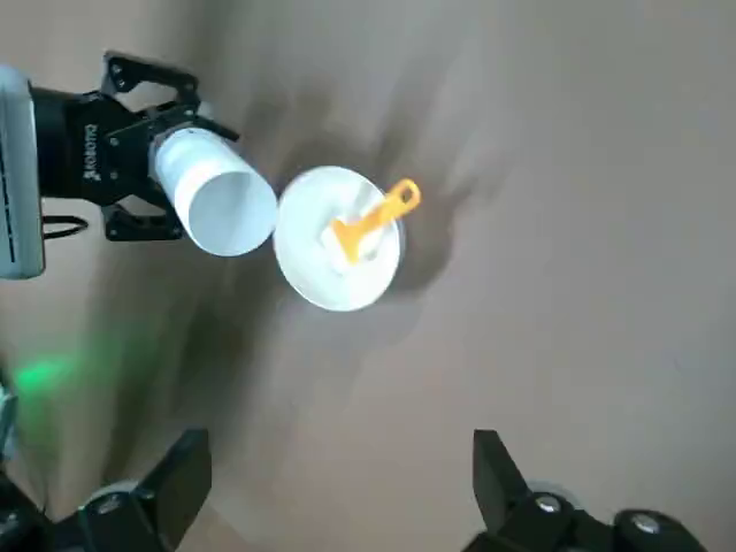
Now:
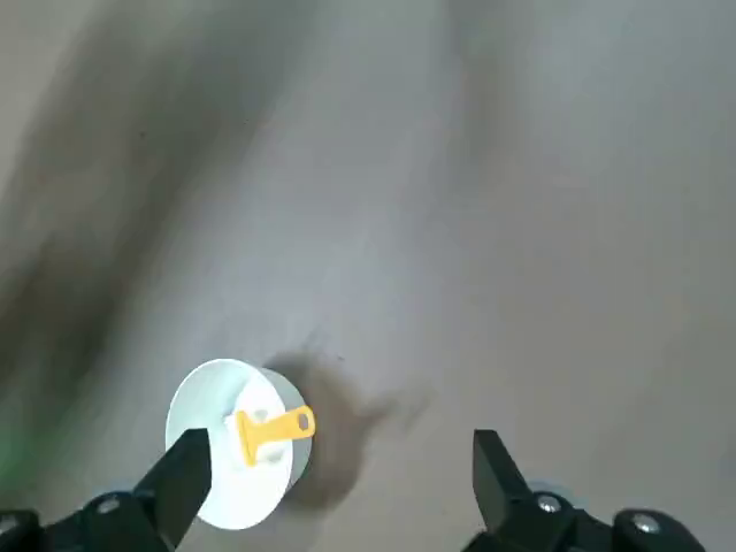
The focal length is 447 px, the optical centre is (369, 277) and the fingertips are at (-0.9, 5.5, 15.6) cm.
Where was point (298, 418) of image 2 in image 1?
[400, 194]
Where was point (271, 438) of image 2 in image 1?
[372, 229]
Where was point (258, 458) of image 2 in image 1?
[358, 255]
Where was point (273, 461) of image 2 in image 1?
[370, 259]
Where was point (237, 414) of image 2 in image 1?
[333, 224]
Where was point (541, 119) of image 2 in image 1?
out of view
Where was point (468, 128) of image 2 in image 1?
out of view
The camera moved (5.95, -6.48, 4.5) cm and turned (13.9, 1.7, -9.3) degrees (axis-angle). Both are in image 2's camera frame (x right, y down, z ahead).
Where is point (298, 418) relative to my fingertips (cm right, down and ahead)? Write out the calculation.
In image 1: (400, 194)
Lens distortion: small
With the camera's turn undone = (400, 194) rotated by (-13.9, -1.7, 9.3) degrees = (390, 308)
Parallax in y = 308 - 418 = -110 px
Pixels from centre = 308 - 277 = 31 px
Depth = (focal length · move down - pixels from centre · move ahead) / parallax = (447 · (-6.48) - 31 · 4.5) / (-110) = (-2896.56 - 139.5) / (-110) = -3036.06 / (-110) = 27.6 cm
Right of the camera = (x - centre x) · depth / focal length = (298 - 369) · 27.6 / 447 = -4.4 cm
Down from the camera = (y - centre y) · depth / focal length = (418 - 277) · 27.6 / 447 = 8.7 cm
From the fingertips = (right, down, depth) - fingertips = (-4.4, 8.7, 27.6) - (-0.9, 5.5, 15.6) = (-3.5, 3.2, 12.0) cm
Would the fingertips close on that exact spot? no
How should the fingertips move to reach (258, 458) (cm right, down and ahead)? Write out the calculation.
In image 1: (358, 255)
Lens distortion: small
With the camera's turn undone = (358, 255) rotated by (-13.9, -1.7, 9.3) degrees = (339, 361)
Parallax in y = 361 - 458 = -97 px
Pixels from centre = 361 - 277 = 84 px
Depth = (focal length · move down - pixels from centre · move ahead) / parallax = (447 · (-6.48) - 84 · 4.5) / (-97) = (-2896.56 - 378) / (-97) = -3274.56 / (-97) = 33.8 cm
Right of the camera ≈ -8.5 cm
Down from the camera ≈ 13.8 cm
From the fingertips = (right, down, depth) - fingertips = (-8.5, 13.8, 33.8) - (-0.9, 5.5, 15.6) = (-7.6, 8.3, 18.2) cm
Would the fingertips close on that exact spot? no
